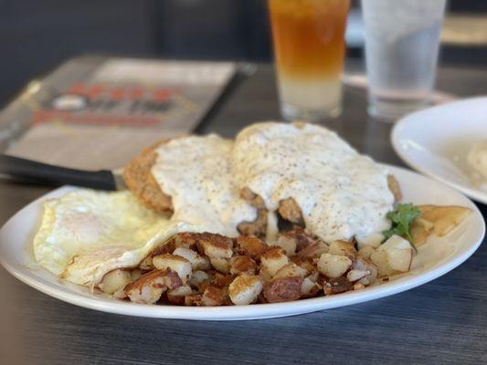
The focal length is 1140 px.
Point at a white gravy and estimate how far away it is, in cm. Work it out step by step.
Pixel: (314, 177)
Opposite edges: (238, 139), (389, 223)
Apparent size = √((389 − 238)² + (223 − 139)²) = 173 px
Actual size ≈ 12.3 cm
Distance from the camera = focal length × actual size ÷ apparent size = 1140 × 12.3 ÷ 173 = 81.1 cm
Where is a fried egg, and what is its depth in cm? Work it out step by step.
Pixel: (98, 234)
Opposite edges: (34, 244), (200, 229)
Apparent size = √((200 − 34)² + (244 − 229)²) = 167 px
Actual size ≈ 11.5 cm
Distance from the camera = focal length × actual size ÷ apparent size = 1140 × 11.5 ÷ 167 = 78.5 cm
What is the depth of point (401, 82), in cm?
104.7
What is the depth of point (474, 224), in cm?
75.4
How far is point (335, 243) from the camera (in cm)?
75.6
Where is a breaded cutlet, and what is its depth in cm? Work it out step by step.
Pixel: (162, 200)
Opposite edges: (123, 169), (264, 234)
Apparent size = √((264 − 123)² + (234 − 169)²) = 155 px
Actual size ≈ 11.3 cm
Distance from the camera = focal length × actual size ÷ apparent size = 1140 × 11.3 ÷ 155 = 83.1 cm
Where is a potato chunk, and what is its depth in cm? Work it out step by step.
Pixel: (152, 286)
Opposite edges: (127, 295), (178, 276)
Apparent size = √((178 − 127)² + (295 − 276)²) = 54 px
Actual size ≈ 3.4 cm
Distance from the camera = focal length × actual size ÷ apparent size = 1140 × 3.4 ÷ 54 = 71.8 cm
